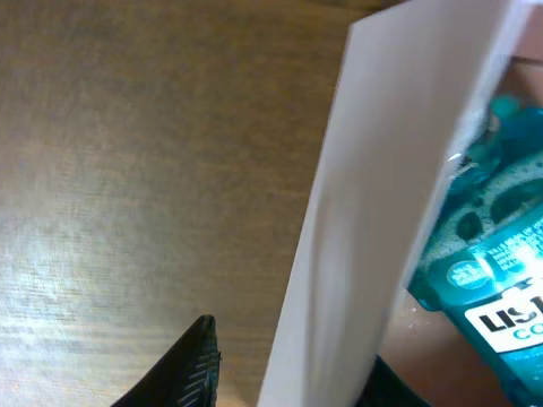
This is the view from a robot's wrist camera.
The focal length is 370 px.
lateral gap to the blue mouthwash bottle (inches): 3.0 to the right
depth to the blue mouthwash bottle (inches): 4.4
